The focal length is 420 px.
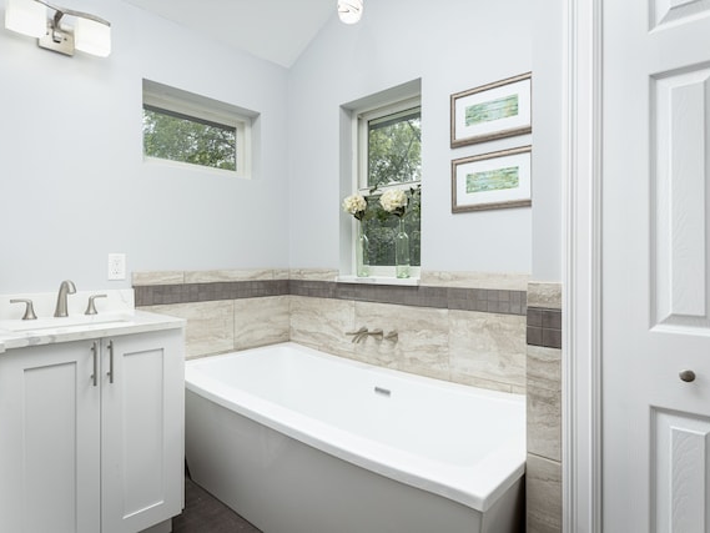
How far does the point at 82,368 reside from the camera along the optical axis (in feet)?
4.97

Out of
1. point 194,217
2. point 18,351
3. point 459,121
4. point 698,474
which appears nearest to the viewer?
point 698,474

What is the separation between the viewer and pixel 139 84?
7.41 feet

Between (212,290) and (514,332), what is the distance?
1737 millimetres

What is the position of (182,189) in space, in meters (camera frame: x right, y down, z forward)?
(-1.01, -0.45, 2.46)

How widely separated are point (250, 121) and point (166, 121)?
577 millimetres

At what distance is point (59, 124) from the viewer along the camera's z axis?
6.56ft

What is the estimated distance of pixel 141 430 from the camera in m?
1.68

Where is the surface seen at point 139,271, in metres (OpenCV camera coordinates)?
(-1.17, 0.03, 2.27)

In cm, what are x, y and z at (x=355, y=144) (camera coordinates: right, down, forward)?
(0, -82, 282)

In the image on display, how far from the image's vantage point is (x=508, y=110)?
197cm

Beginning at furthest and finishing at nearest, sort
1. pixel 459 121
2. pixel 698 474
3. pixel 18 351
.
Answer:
pixel 459 121, pixel 18 351, pixel 698 474

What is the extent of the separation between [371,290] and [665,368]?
1.66 m

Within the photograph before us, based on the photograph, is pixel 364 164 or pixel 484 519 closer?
pixel 484 519

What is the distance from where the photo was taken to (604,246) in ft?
3.71

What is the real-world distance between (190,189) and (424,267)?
1448mm

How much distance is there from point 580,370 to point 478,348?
0.93 m

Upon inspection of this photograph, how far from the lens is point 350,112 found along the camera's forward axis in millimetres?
2800

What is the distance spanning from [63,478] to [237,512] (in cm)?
76

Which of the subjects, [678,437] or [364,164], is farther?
[364,164]

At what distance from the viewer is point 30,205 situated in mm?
1919

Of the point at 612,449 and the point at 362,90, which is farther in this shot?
the point at 362,90

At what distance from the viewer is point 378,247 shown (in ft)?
8.87
